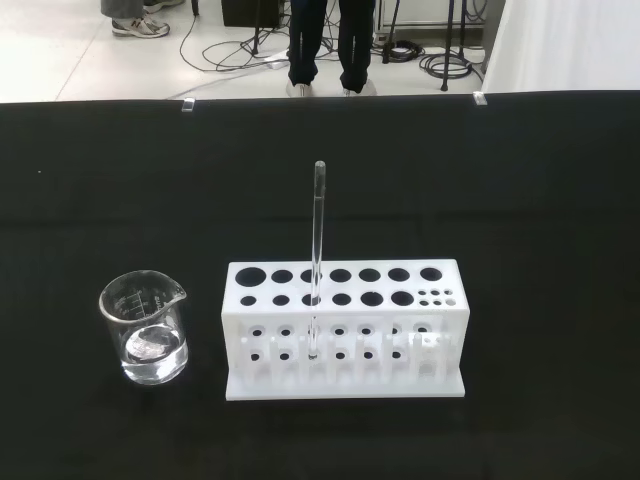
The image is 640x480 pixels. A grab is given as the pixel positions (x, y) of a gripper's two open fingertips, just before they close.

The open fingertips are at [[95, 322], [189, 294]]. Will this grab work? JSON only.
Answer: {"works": true}

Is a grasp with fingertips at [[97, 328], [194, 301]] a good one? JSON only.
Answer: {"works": true}

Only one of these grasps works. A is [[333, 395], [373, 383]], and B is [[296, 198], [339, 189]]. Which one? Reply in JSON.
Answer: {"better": "B", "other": "misses"}

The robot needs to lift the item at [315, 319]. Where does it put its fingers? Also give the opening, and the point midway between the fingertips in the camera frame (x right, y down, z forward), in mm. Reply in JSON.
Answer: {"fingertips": [[290, 194], [349, 193]], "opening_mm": 48, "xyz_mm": [-2, -38, 496]}

